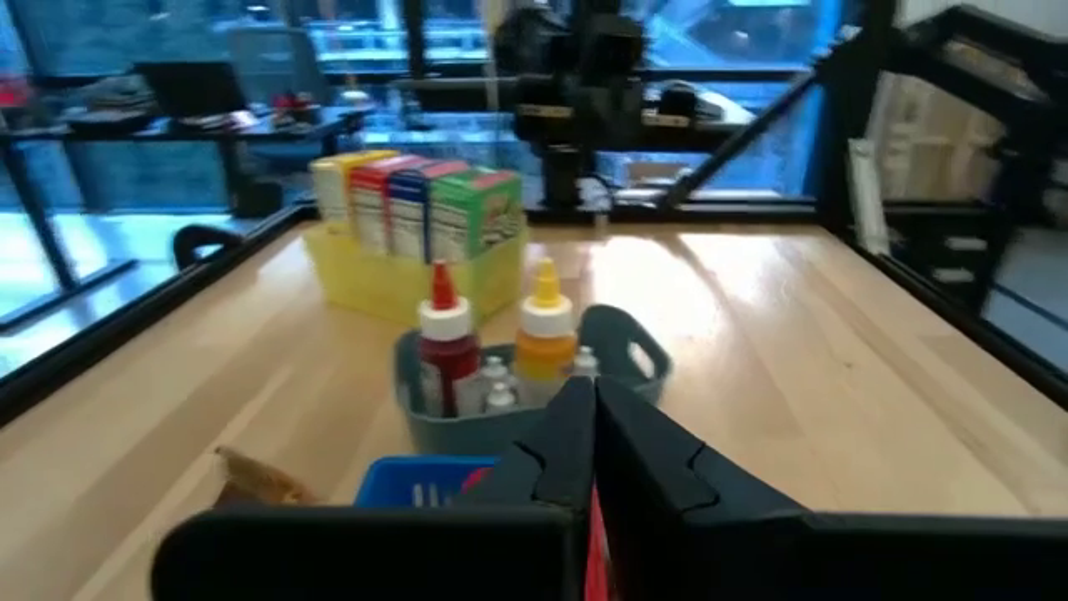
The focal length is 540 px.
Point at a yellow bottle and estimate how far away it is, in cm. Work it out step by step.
Location: (546, 341)
Endpoints: (520, 331), (576, 335)
Size in the image = √((576 − 520)² + (335 − 331)²) = 56 px
True size ≈ 3.1 cm
Distance = focal length × true size / size in the image = 540 × 3.1 / 56 = 29.9 cm
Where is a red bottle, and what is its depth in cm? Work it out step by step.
Location: (451, 358)
Endpoints: (419, 341), (475, 336)
Size in the image = √((475 − 419)² + (341 − 336)²) = 56 px
True size ≈ 3.0 cm
Distance = focal length × true size / size in the image = 540 × 3.0 / 56 = 28.9 cm
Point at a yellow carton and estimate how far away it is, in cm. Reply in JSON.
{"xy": [376, 284], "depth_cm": 48.1}
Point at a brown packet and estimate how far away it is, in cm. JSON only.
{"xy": [257, 483], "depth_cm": 17.5}
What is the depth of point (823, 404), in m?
0.369
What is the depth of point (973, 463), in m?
0.319
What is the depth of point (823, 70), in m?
0.649
